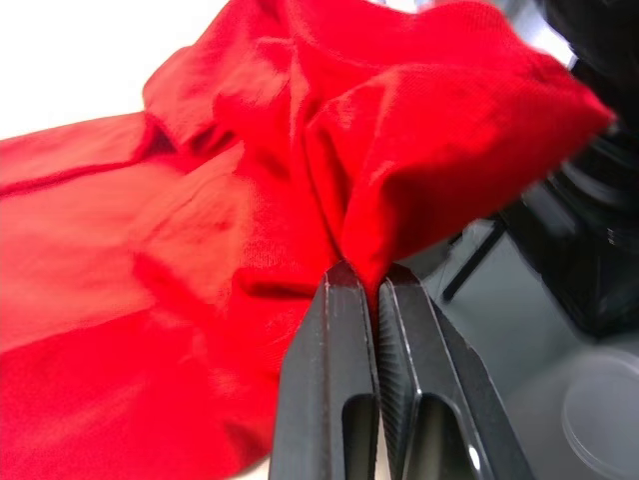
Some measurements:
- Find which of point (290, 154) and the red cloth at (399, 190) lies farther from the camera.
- point (290, 154)
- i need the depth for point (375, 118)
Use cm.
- about 7.7 cm
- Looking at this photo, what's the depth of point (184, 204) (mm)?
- about 137 mm
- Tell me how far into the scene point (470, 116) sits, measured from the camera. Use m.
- about 0.070 m
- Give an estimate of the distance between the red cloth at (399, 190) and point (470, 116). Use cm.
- about 1.8 cm
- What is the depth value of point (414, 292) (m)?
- about 0.074 m
